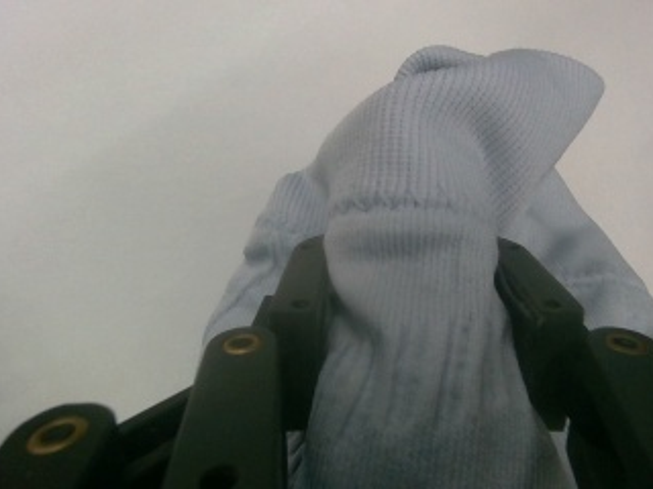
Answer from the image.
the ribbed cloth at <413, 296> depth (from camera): 8.2 cm.
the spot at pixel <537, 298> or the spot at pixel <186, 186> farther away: The spot at pixel <186, 186>.
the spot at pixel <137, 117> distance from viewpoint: 24.0 cm.
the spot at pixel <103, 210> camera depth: 22.5 cm.
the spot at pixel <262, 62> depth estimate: 26.2 cm.
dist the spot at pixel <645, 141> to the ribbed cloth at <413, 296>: 31.6 cm.
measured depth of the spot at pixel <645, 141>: 29.9 cm.
